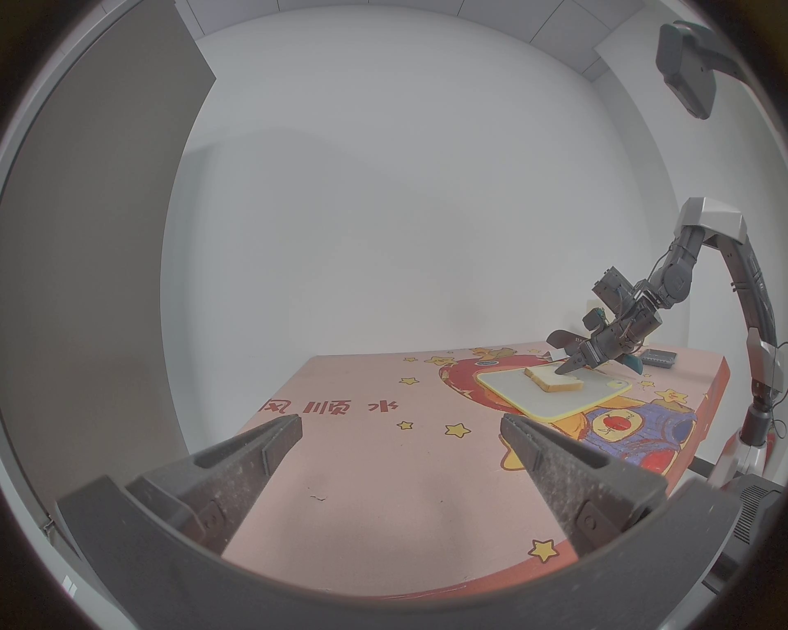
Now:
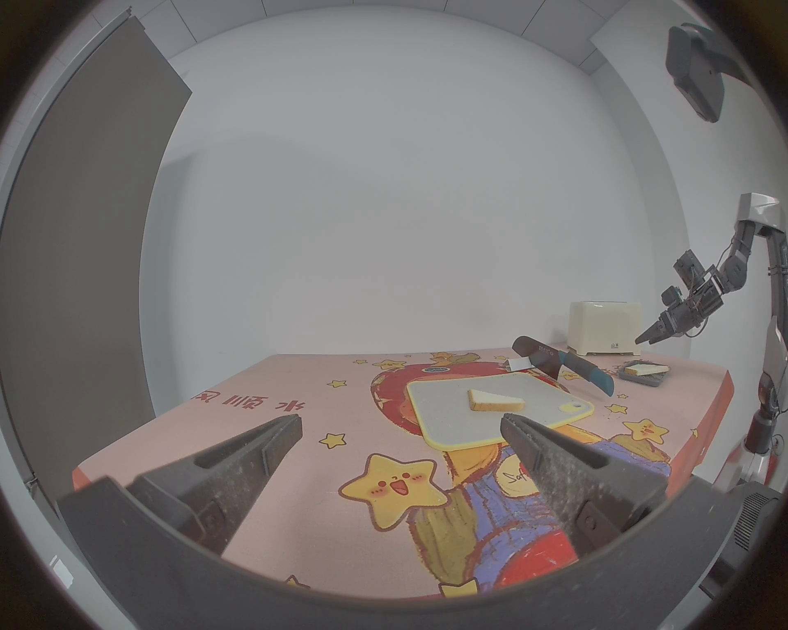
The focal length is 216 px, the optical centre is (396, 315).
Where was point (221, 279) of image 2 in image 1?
[251, 278]
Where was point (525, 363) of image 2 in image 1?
[561, 354]
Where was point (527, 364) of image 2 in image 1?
[564, 355]
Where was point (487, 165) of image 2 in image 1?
[512, 172]
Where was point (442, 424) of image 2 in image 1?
[532, 404]
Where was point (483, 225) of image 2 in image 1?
[511, 229]
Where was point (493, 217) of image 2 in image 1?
[519, 221]
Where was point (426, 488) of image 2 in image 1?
hidden
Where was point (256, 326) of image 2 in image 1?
[293, 327]
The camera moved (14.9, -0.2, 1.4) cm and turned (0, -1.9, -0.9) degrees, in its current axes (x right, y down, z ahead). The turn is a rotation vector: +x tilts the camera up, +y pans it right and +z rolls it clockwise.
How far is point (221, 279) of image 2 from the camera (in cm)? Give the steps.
Same point in image 1: (251, 278)
Lens distortion: too large to triangulate
Estimated depth ≈ 57.6 cm
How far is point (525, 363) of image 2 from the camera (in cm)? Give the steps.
Same point in image 1: (561, 354)
Lens distortion: too large to triangulate
Estimated depth ≈ 44.3 cm
